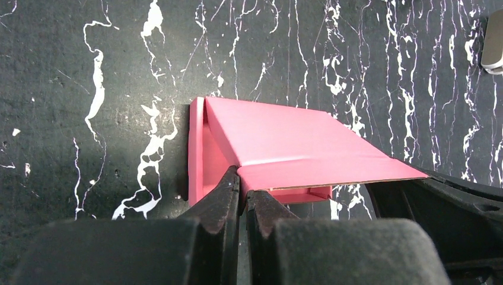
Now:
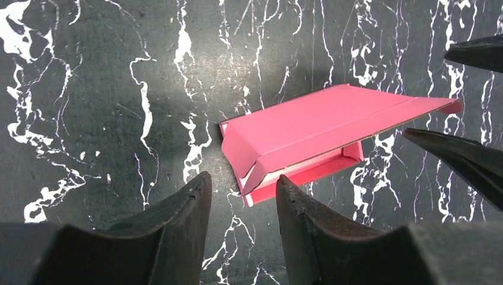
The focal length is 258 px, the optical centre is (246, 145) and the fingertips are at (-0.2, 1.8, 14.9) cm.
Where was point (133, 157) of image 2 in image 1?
[71, 142]
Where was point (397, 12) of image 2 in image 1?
[359, 33]
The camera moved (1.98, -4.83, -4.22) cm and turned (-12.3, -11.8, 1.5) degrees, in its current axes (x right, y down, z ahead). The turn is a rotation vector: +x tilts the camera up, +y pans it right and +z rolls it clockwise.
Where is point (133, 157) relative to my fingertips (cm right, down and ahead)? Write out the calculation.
Match in image 1: (71, 142)
Lens distortion: small
Without the rotation = (71, 142) rotated by (12.3, 11.8, -1.5) degrees = (136, 92)
Parallax in y = 92 - 157 = -65 px
Pixels from centre = 92 - 145 = -53 px
Depth = (focal length * move down - pixels from centre * move ahead) / parallax = (258 * (-4.83) - (-53) * (-4.22)) / (-65) = (-1246.14 - 223.66) / (-65) = -1469.8 / (-65) = 22.6 cm
Right of the camera = (x - centre x) * depth / focal length = (133 - 246) * 22.6 / 258 = -9.9 cm
Down from the camera = (y - centre y) * depth / focal length = (157 - 145) * 22.6 / 258 = 1.1 cm
Offset = (right, down, depth) - fingertips = (-9.9, 1.1, 22.6) - (-0.2, 1.8, 14.9) = (-9.7, -0.7, 7.7) cm
Would the fingertips close on that exact spot? no
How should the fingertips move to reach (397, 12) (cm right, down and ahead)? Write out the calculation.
Match in image 1: (359, 33)
Lens distortion: small
Without the rotation = (359, 33) rotated by (12.3, 11.8, -1.5) degrees = (448, -68)
Parallax in y = -68 - 12 = -80 px
Pixels from centre = -68 - 145 = -213 px
Depth = (focal length * move down - pixels from centre * move ahead) / parallax = (258 * (-4.83) - (-213) * (-4.22)) / (-80) = (-1246.14 - 898.86) / (-80) = -2145 / (-80) = 26.8 cm
Right of the camera ≈ 15.9 cm
Down from the camera ≈ -13.9 cm
Offset = (right, down, depth) - fingertips = (15.9, -13.9, 26.8) - (-0.2, 1.8, 14.9) = (16.1, -15.7, 11.9) cm
Would the fingertips close on that exact spot? no
